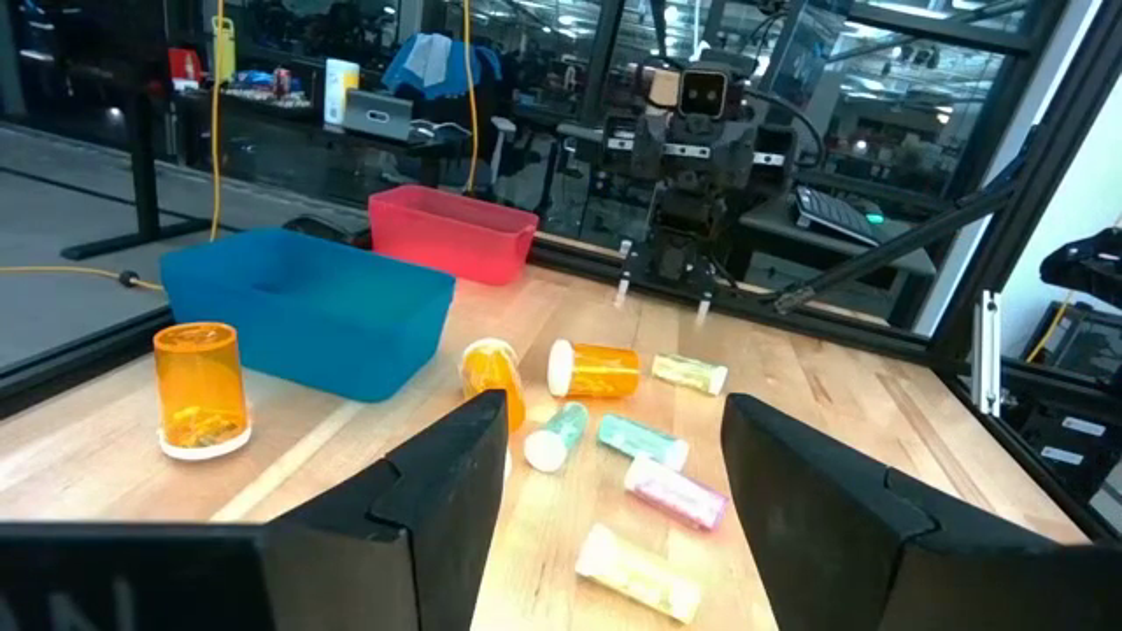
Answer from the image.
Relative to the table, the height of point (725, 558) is 0 inches.
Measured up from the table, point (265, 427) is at 0 inches.
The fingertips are 7 inches off the table.
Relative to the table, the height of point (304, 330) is 2 inches.
